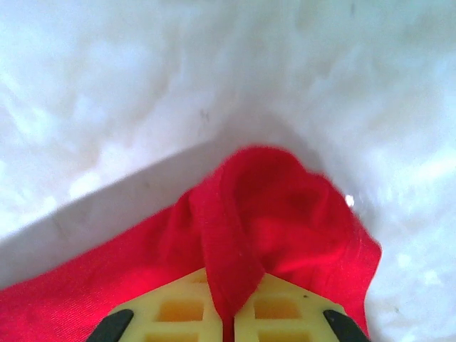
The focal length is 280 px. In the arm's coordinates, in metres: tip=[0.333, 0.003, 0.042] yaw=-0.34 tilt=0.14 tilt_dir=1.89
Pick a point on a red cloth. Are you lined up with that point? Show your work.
Red cloth: pixel (261, 215)
Where the gripper would land: (235, 228)
Error right in the picture ≈ 0.011 m
Error up in the picture ≈ 0.013 m
Picture right, in the arm's axes = (cos(yaw), sin(yaw)) = (cos(-0.34), sin(-0.34)) = (0.943, -0.333)
Picture up, in the arm's axes = (-sin(yaw), cos(yaw)) = (0.333, 0.943)
Move = error right × picture right + error up × picture up = 0.011 × (0.943, -0.333) + 0.013 × (0.333, 0.943) = (0.015, 0.009) m
New position = tip + move = (0.333, 0.003) + (0.015, 0.009) = (0.348, 0.012) m
Length of the move = √(0.015² + 0.009²) = 0.017 m
Lined up (within 0.02 m)? 0.017 < 0.02, so yes
